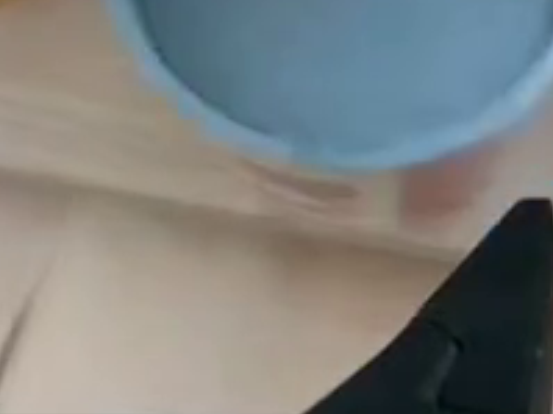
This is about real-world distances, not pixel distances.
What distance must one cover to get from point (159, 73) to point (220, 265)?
0.100 metres

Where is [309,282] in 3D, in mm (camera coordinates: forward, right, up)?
(209, 8, -17)

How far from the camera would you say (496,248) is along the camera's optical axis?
88 mm

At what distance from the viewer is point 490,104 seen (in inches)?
4.45

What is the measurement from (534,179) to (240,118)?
2.71 inches

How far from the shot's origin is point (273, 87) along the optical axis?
0.120 metres

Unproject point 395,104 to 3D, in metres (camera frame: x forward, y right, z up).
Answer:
(0.117, 0.016, 0.013)

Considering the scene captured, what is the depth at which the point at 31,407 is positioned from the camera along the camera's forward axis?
21.2 centimetres

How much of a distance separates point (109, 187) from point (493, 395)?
4.78 inches

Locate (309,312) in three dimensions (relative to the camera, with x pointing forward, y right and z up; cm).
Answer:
(20.8, 0.8, -2.3)

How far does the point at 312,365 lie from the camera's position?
0.675ft

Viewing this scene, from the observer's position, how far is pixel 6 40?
18.1 cm

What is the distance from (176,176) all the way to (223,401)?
0.059 m

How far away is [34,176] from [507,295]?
119 millimetres

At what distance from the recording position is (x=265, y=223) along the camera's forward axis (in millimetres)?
172

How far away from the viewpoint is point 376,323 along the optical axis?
20.5 cm

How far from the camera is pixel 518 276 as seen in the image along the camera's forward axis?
0.081 m
